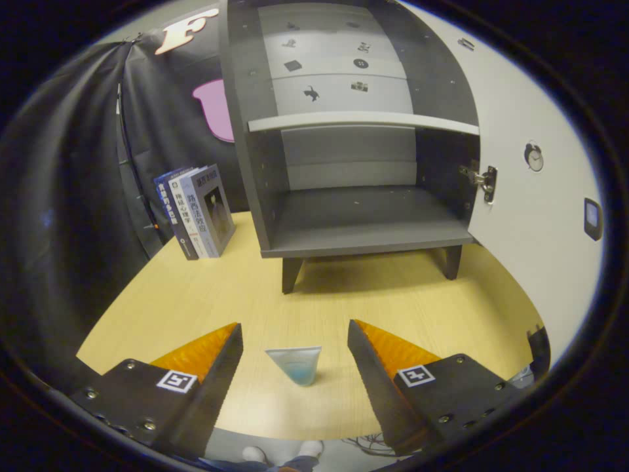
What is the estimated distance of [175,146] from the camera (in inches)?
21.83

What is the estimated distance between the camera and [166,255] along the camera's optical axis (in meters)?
0.553

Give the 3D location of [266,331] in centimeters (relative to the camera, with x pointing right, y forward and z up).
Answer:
(-7.5, 31.3, -17.9)

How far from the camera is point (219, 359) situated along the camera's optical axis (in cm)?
8.8

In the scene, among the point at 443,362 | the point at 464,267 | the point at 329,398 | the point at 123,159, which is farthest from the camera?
the point at 123,159

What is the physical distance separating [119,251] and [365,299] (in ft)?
2.739

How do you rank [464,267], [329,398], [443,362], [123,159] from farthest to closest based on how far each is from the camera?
1. [123,159]
2. [464,267]
3. [329,398]
4. [443,362]

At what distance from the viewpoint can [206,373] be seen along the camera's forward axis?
2.84 inches

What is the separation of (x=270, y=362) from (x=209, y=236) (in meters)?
0.358

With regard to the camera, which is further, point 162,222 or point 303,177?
point 162,222

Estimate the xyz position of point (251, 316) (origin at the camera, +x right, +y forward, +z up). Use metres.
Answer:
(-0.108, 0.343, -0.163)

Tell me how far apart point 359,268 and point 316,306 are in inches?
5.28

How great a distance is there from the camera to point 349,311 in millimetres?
339

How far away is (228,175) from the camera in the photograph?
62.4 cm

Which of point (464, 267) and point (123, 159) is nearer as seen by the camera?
point (464, 267)

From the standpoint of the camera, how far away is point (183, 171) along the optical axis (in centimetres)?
44.6

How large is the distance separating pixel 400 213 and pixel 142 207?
0.827m

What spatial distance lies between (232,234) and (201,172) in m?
0.239

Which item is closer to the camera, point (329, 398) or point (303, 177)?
point (329, 398)

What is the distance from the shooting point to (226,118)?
513 millimetres

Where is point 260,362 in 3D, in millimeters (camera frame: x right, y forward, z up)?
(-76, 259, -216)

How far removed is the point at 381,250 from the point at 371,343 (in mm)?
203

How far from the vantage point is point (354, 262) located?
45.3cm
